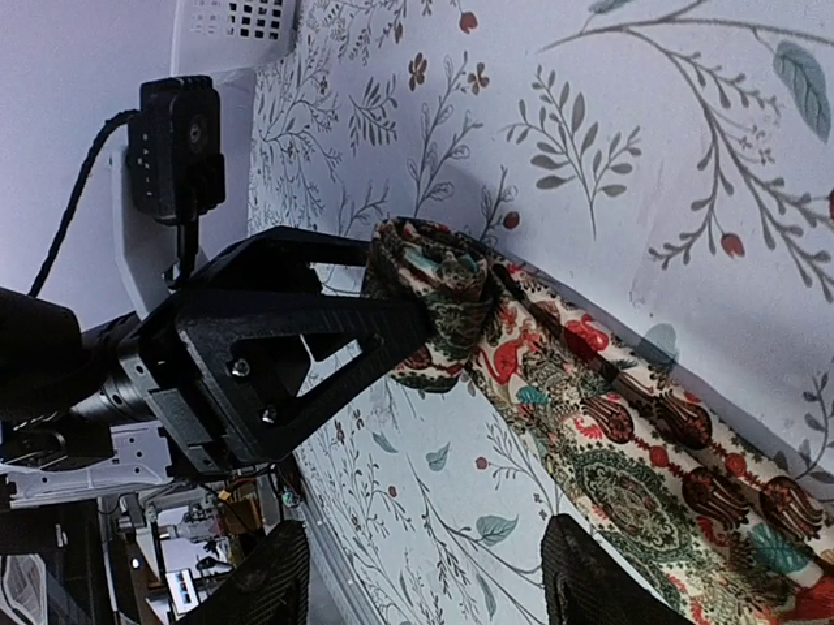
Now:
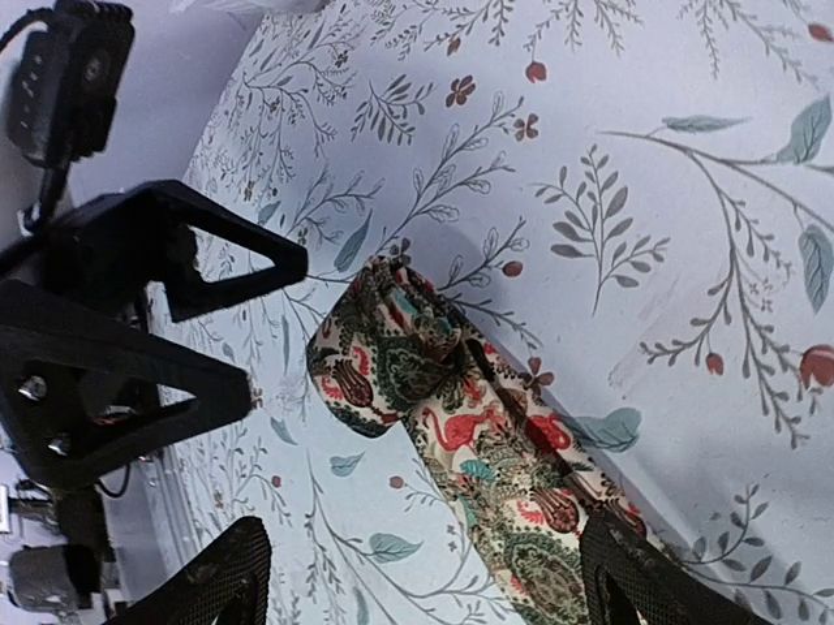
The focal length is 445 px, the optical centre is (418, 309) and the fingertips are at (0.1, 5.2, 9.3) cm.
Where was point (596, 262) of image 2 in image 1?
[579, 182]
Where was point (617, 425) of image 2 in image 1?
[653, 347]
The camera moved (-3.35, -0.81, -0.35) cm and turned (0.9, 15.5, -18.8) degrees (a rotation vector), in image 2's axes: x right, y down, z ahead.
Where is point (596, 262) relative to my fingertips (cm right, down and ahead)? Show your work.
In image 1: (579, 182)
Lens distortion: small
Corrected for the turn = (579, 182) rotated by (-0.9, -15.5, 18.8) degrees = (482, 233)
Parallax in x = 482 - 596 = -114 px
Pixels from centre = 482 - 418 = 64 px
Depth = (focal length · move right - pixels from centre · move ahead) / parallax = (445 · (-3.35) - 64 · (-0.35)) / (-114) = (-1490.75 - (-22.4)) / (-114) = -1468.35 / (-114) = 12.9 cm
Right of the camera ≈ 5.5 cm
Down from the camera ≈ -1.4 cm
From the fingertips = (right, down, depth) - fingertips = (5.5, -1.4, 12.9) - (0.1, 5.2, 9.3) = (5.4, -6.6, 3.6) cm
Would closing now pinch that exact spot? no
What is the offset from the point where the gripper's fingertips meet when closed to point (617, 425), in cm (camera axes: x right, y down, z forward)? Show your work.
In image 1: (653, 347)
Lens distortion: large, but it mostly cancels out here
Corrected for the turn = (653, 347) rotated by (-0.9, -15.5, 18.8) degrees = (495, 399)
Parallax in x = 495 - 617 = -122 px
Pixels from centre = 495 - 418 = 77 px
Depth = (focal length · move right - pixels from centre · move ahead) / parallax = (445 · (-3.35) - 77 · (-0.35)) / (-122) = (-1490.75 - (-26.95)) / (-122) = -1463.8 / (-122) = 12.0 cm
Right of the camera ≈ 5.9 cm
Down from the camera ≈ 3.4 cm
From the fingertips = (right, down, depth) - fingertips = (5.9, 3.4, 12.0) - (0.1, 5.2, 9.3) = (5.8, -1.8, 2.7) cm
Would closing now pinch that exact spot? no
